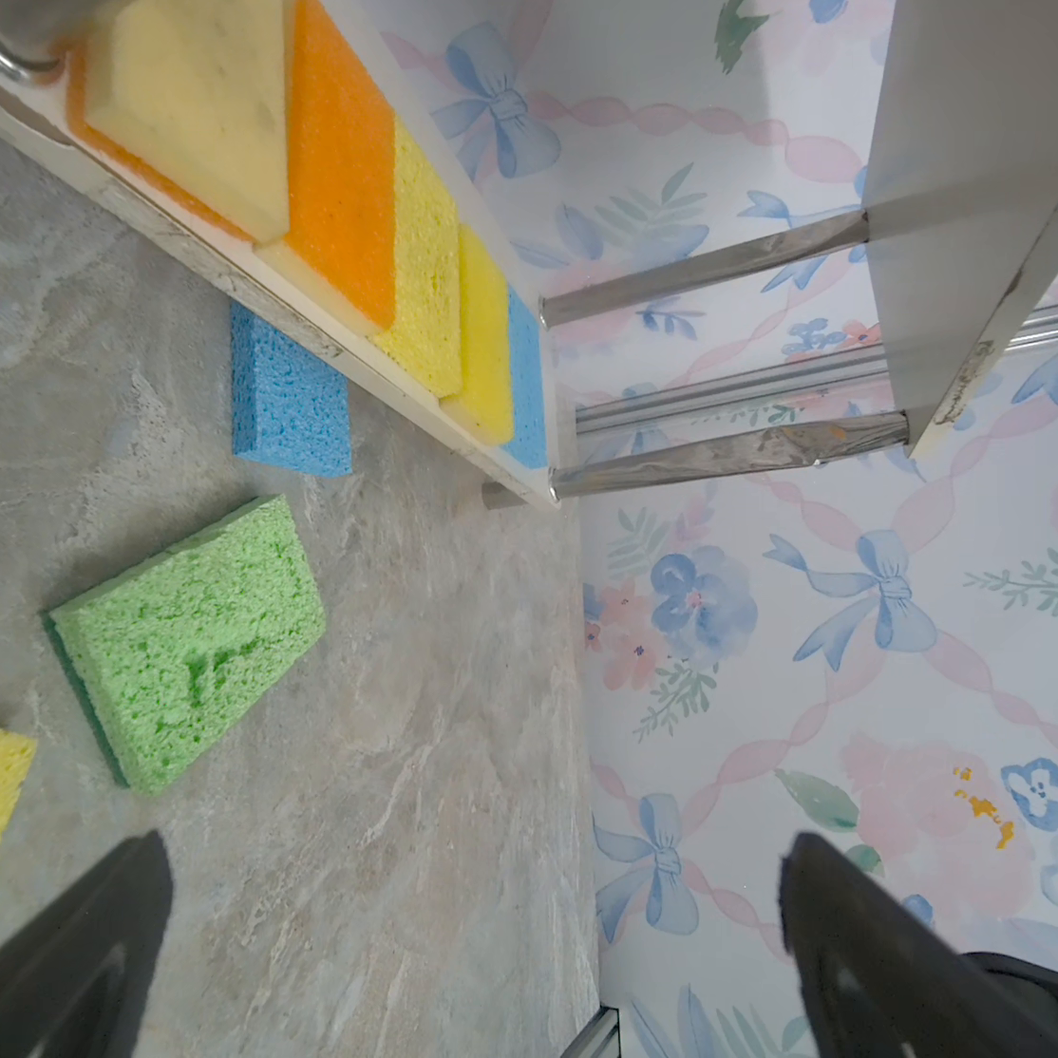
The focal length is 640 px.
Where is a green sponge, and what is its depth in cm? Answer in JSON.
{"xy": [180, 640], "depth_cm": 25.0}
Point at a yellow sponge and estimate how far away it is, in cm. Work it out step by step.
Location: (479, 406)
Edge pixels: (470, 229), (479, 438)
Size in pixels = √((479 - 470)² + (438 - 229)²) = 209 px
Physical size ≈ 12.4 cm
Distance from the camera = focal length × physical size / size in pixels = 640 × 12.4 / 209 = 38.0 cm
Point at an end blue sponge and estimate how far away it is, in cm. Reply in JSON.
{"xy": [289, 390], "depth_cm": 33.2}
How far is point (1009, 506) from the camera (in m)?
0.75
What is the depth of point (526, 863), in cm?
57.1
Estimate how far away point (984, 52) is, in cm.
25.8
